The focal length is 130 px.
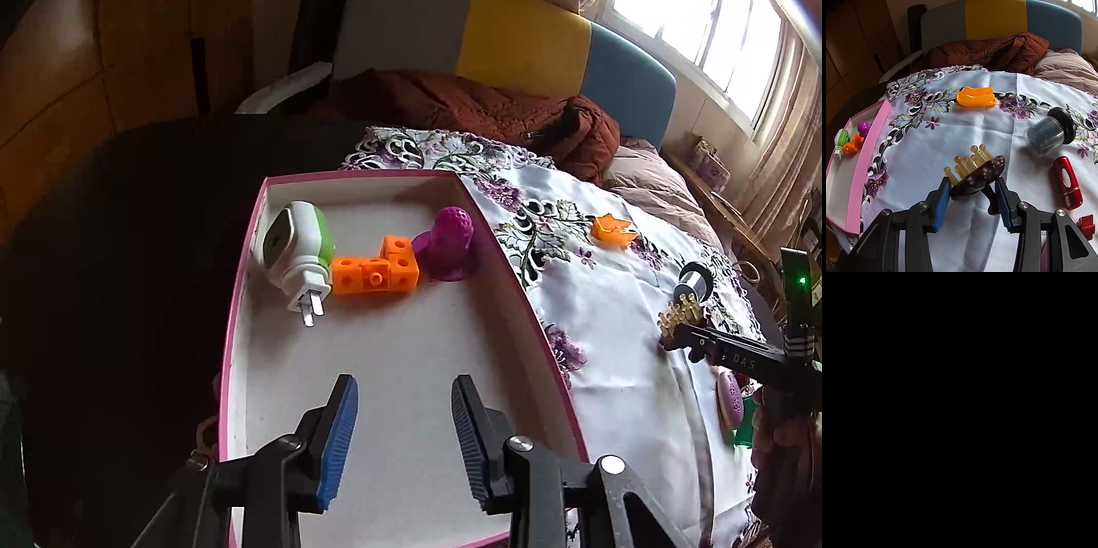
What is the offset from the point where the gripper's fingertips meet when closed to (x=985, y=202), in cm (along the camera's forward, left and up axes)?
(0.6, -1.4, -2.9)

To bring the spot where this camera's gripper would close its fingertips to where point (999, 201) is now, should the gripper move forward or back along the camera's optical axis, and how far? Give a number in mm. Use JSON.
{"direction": "back", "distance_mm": 36}

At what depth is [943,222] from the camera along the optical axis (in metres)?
0.12

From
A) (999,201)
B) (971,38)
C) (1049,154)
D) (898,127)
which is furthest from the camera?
(971,38)

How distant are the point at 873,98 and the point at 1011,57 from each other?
56.7 centimetres

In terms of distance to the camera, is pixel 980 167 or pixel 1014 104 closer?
pixel 980 167

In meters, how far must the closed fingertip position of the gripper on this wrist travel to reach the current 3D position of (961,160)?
0.03

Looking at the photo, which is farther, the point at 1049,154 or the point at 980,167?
the point at 1049,154

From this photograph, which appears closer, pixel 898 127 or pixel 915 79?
pixel 898 127

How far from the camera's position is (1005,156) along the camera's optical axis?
0.533 ft

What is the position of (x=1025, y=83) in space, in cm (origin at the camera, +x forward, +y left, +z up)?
(25.4, -14.3, 12.5)

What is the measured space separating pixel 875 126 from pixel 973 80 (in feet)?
0.80

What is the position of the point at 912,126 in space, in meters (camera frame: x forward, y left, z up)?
(0.227, 0.092, 0.018)

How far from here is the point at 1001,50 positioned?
45.5cm

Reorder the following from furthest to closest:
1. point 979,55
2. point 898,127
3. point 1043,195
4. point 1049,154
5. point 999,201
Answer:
point 979,55
point 898,127
point 1049,154
point 1043,195
point 999,201

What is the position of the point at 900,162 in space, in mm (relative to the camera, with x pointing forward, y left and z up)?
(184, 98, -40)

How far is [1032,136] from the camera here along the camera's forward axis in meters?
0.14

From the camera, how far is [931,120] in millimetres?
224

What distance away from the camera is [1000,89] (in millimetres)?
251

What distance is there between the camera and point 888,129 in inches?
9.48

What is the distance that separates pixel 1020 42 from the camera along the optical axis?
0.39 metres

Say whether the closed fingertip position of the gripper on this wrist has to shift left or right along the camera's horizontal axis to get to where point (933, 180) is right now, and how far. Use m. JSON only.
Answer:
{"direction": "left", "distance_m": 0.049}

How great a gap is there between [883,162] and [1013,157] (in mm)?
214

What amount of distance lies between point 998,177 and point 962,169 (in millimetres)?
36

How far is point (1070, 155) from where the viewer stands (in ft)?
0.47

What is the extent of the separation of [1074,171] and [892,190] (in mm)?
267

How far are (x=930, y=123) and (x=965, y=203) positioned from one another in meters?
0.14
